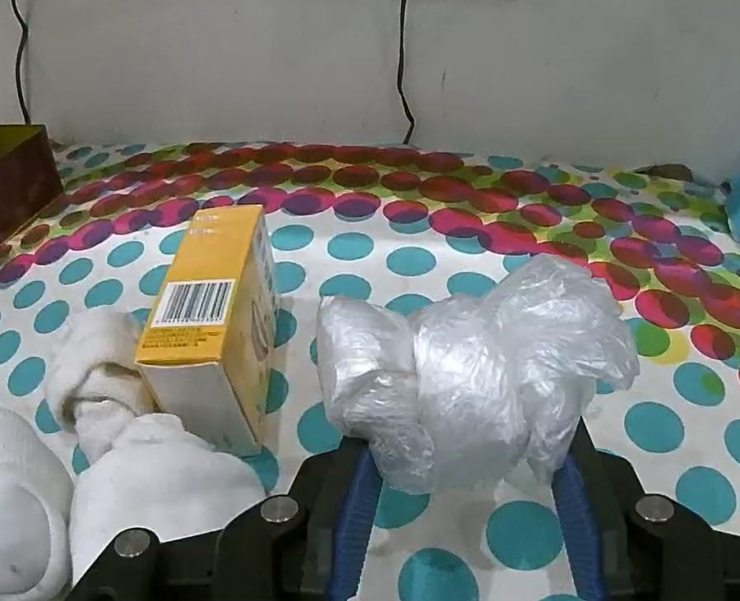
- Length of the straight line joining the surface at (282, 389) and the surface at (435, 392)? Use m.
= 0.113
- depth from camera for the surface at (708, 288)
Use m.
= 0.219
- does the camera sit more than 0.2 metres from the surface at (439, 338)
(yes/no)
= no
